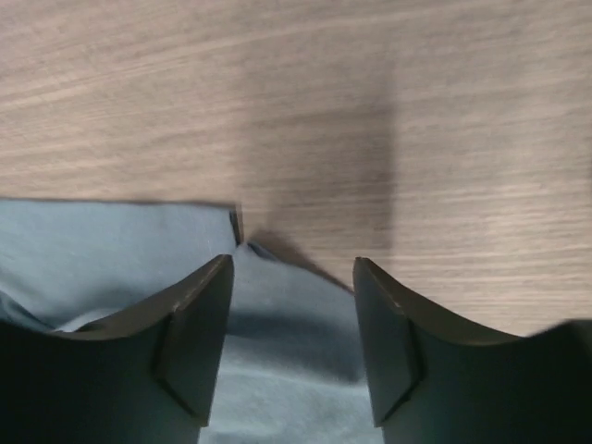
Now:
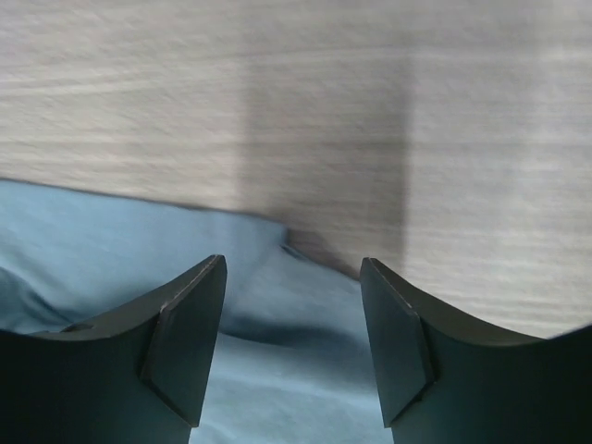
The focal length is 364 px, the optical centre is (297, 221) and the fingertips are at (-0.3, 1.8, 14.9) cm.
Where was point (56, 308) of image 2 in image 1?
[36, 315]
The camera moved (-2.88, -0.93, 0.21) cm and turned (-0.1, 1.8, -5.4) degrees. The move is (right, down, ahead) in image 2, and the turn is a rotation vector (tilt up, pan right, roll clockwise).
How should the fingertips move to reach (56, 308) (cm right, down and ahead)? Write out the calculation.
Same point in image 1: (36, 315)
Lens distortion: small
Corrected for the turn = (36, 315) rotated by (0.1, -1.8, 5.4) degrees = (10, 290)
Parallax in x = 10 - 56 = -46 px
Pixels from centre = 10 - 297 = -287 px
Depth = (focal length * move right - pixels from centre * move ahead) / parallax = (364 * (-2.88) - (-287) * 0.21) / (-46) = (-1048.32 - (-60.27)) / (-46) = -988.05 / (-46) = 21.5 cm
Right of the camera ~ -14.4 cm
Down from the camera ~ 5.2 cm
Offset = (right, down, depth) - fingertips = (-14.4, 5.2, 21.5) - (-0.3, 1.8, 14.9) = (-14.1, 3.4, 6.6) cm
Would closing now pinch that exact spot? no
